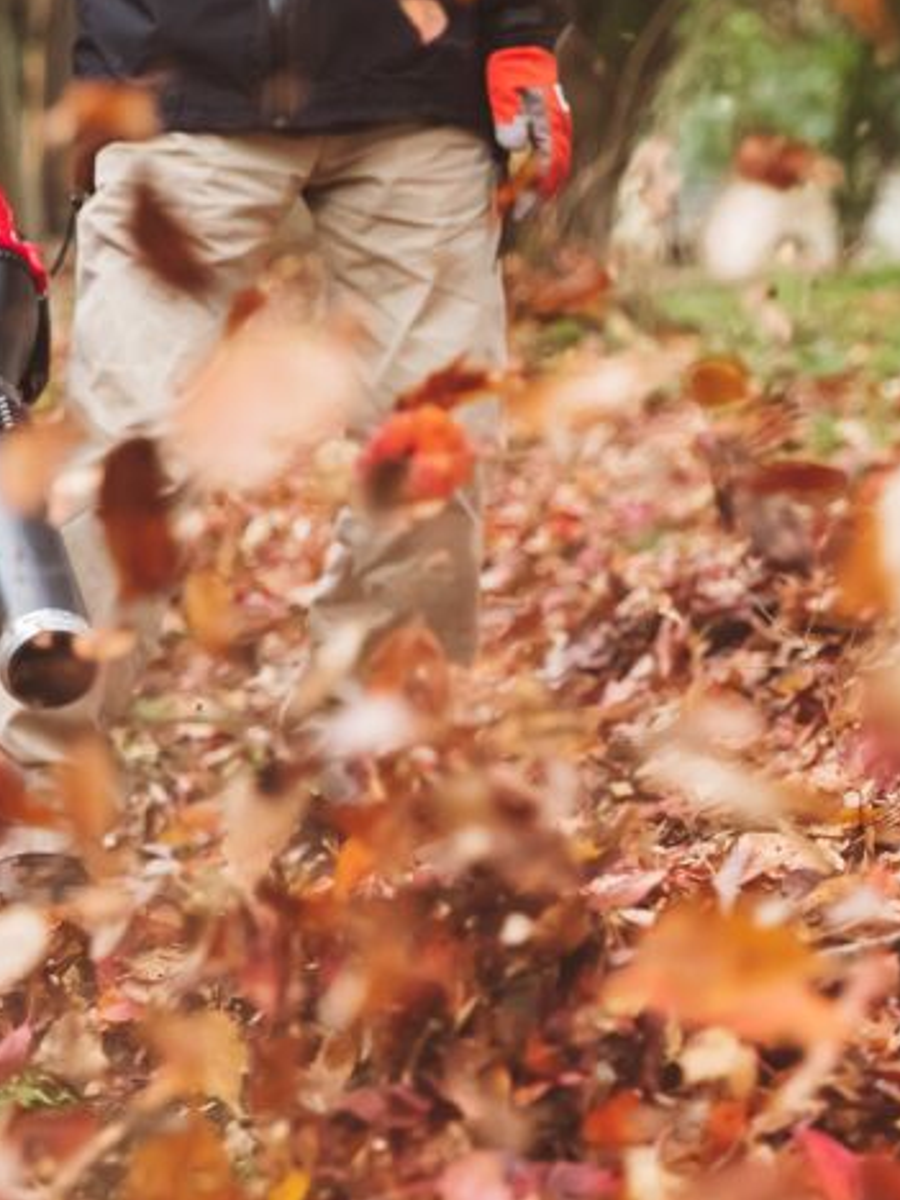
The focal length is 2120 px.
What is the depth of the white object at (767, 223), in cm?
473.4
